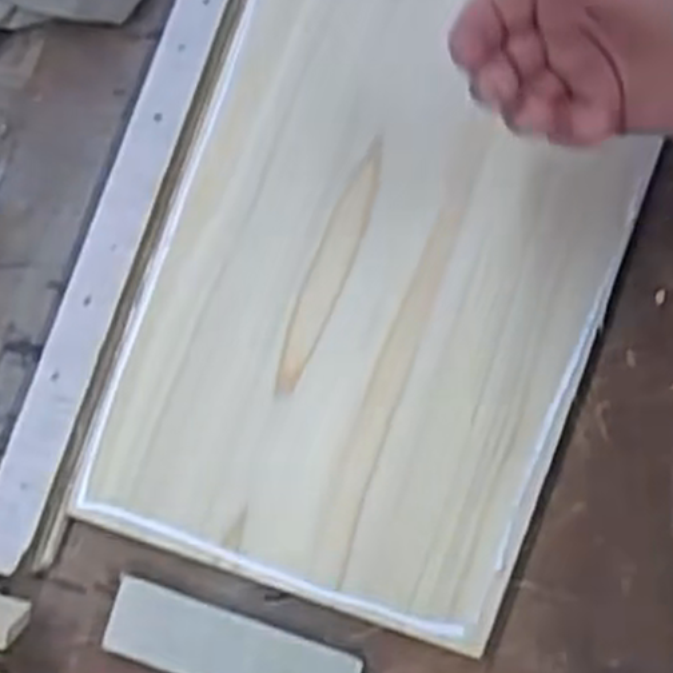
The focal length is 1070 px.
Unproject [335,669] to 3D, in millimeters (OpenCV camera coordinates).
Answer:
(0, 141, 460)

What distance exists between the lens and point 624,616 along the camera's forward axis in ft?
1.532

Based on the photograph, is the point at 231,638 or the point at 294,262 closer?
the point at 231,638

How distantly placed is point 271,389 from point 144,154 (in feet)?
0.432

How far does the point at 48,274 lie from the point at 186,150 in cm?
9.1

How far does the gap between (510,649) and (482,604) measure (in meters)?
0.026

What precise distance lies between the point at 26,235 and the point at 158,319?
86 millimetres

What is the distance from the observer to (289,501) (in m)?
0.487

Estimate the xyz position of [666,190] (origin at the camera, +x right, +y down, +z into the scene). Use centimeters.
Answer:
(16.1, -7.1, 51.2)

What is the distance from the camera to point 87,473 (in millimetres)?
492

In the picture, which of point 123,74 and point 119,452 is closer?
point 119,452

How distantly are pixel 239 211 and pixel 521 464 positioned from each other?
18.0 centimetres

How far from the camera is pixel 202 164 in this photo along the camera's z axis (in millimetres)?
519

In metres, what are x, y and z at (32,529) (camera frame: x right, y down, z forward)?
(-0.134, 0.085, 0.481)

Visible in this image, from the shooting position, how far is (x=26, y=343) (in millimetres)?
521

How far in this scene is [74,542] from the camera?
49.2 cm

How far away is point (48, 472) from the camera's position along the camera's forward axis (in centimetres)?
49.0

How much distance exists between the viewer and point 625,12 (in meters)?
0.409

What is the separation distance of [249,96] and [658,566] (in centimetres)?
29.2

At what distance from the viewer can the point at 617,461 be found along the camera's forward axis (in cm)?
48.5

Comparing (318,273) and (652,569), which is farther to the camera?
(318,273)
